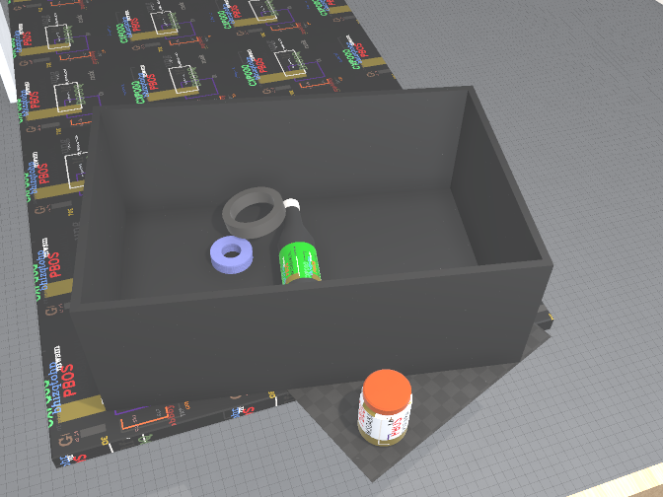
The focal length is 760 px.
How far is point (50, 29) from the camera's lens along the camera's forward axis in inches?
67.71

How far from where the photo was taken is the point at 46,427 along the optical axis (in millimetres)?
1785

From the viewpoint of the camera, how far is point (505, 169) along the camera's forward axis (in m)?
1.10

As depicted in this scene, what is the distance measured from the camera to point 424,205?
1355mm

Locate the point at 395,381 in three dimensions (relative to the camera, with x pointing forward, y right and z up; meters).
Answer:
(0.993, 0.084, -0.174)

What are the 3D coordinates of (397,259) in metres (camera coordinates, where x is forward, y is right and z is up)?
(1.264, 0.110, -0.019)

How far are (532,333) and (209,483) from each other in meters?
0.88

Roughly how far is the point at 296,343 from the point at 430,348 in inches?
7.70

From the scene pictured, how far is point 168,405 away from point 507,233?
1.783ft

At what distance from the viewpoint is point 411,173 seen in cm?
134.8

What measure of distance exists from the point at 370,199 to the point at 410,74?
1.55 metres

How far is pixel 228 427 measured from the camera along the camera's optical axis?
179.1cm

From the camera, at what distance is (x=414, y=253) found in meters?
1.27

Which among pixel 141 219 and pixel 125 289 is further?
pixel 141 219

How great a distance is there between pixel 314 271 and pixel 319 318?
7.86 inches

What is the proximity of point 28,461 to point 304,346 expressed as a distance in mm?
1011

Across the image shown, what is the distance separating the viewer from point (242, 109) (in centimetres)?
120.0

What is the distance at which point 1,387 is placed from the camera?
185.7 centimetres

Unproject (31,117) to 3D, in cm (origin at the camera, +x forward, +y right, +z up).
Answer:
(150.3, -58.1, 25.3)
